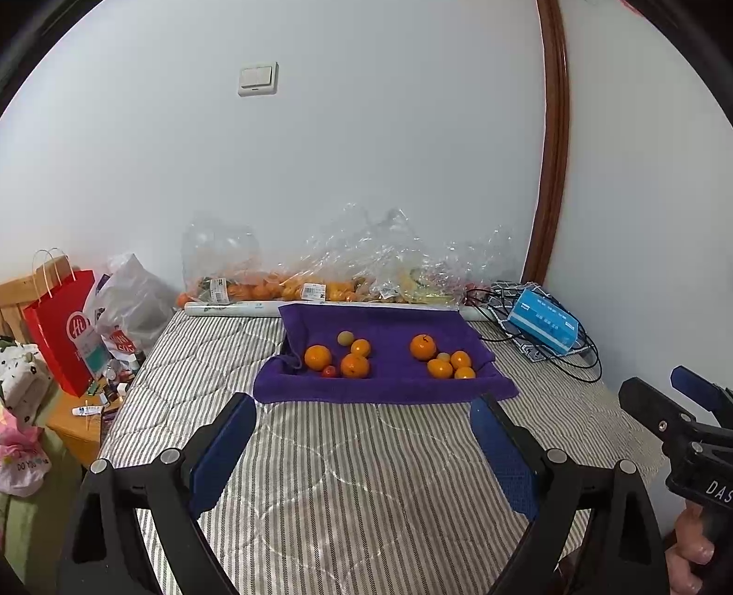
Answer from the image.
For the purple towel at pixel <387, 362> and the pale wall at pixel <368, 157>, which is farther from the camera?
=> the pale wall
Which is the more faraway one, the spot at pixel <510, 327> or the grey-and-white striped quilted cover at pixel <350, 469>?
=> the spot at pixel <510, 327>
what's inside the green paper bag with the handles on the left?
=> the paper bag with handles on the left is actually red, not green, and its contents can't be seen.
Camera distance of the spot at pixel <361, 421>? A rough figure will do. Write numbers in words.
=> fourteen inches
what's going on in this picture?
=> a gripper is over a striped quilted surface where some oranges and other small round fruit sit on a purple cloth, with clear plastic bags of fruit behind them and shopping bags off to the left.
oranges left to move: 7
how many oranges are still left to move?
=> 7 oranges
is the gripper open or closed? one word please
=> open
